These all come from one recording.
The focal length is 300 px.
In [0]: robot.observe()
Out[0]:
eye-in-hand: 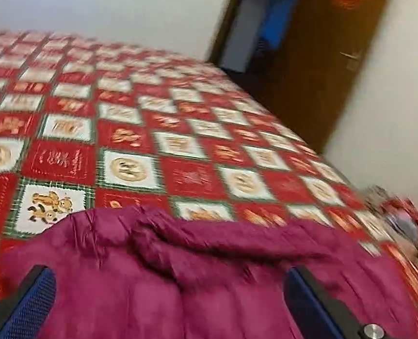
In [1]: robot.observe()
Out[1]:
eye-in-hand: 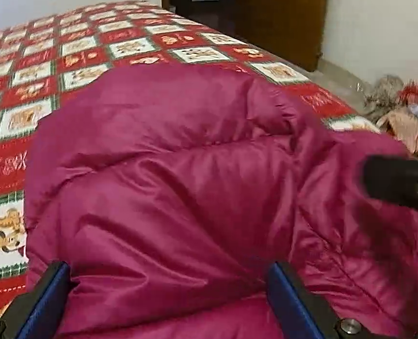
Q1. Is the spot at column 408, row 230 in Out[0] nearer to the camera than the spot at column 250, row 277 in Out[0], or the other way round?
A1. The spot at column 250, row 277 in Out[0] is nearer.

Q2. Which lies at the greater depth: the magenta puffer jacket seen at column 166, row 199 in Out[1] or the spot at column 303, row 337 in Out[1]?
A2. The magenta puffer jacket seen at column 166, row 199 in Out[1], by depth.

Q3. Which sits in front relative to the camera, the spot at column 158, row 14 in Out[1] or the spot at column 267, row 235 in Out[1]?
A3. I'd say the spot at column 267, row 235 in Out[1].

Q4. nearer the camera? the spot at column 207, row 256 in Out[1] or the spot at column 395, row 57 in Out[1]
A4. I'd say the spot at column 207, row 256 in Out[1].

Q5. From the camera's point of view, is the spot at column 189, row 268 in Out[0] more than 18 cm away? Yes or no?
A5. yes

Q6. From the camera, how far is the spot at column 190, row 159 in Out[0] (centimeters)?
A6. About 48.9 cm from the camera.

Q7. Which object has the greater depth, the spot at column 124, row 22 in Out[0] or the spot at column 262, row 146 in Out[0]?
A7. That's the spot at column 124, row 22 in Out[0].

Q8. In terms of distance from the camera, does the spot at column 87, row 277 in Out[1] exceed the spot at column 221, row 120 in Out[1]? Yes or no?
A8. no

